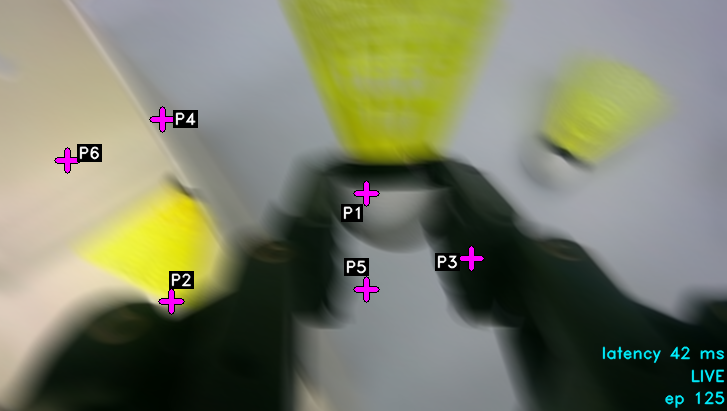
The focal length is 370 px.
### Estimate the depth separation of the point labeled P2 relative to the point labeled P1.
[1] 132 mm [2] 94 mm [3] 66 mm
[1]

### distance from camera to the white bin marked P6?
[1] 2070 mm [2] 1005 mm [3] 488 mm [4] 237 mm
[4]

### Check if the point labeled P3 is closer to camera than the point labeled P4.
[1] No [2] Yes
[2]

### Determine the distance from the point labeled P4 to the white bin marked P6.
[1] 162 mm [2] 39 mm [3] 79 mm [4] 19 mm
[1]

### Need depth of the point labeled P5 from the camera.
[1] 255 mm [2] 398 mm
[1]

